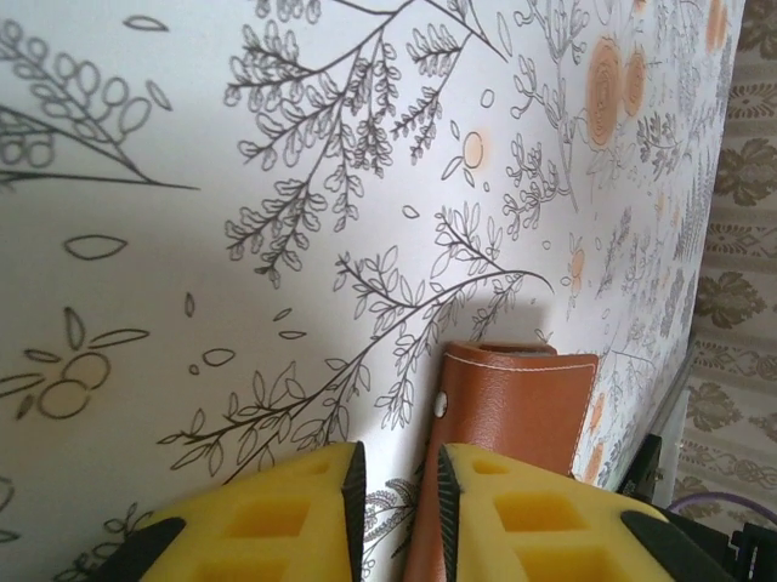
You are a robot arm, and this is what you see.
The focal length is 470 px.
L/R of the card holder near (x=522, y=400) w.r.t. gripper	right
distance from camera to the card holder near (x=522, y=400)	4.8 in
